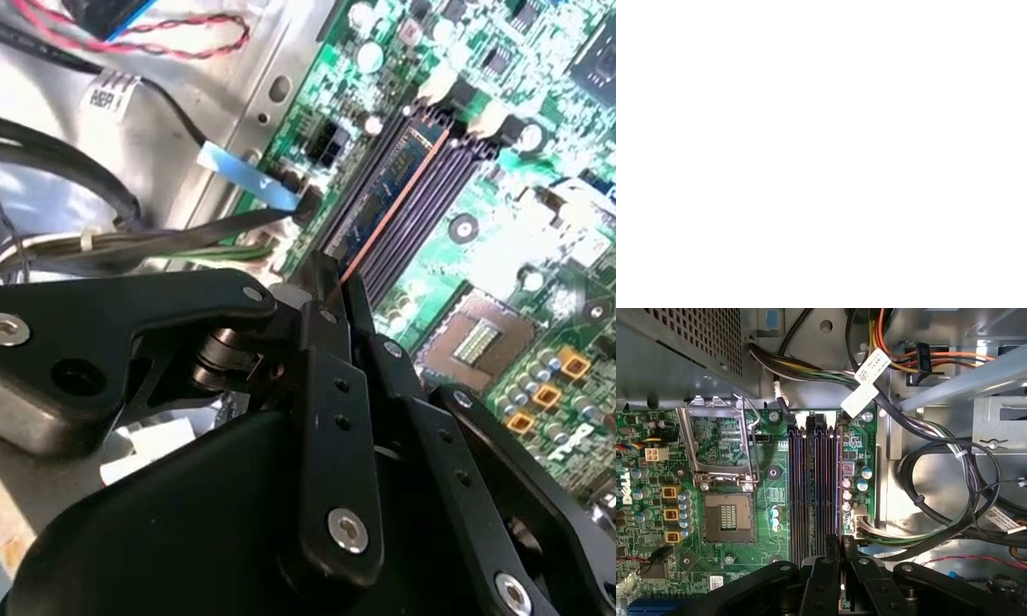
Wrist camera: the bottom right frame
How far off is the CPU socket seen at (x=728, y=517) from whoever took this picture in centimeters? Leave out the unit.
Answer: 20.7
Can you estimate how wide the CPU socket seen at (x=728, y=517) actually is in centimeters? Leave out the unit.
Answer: 4.1
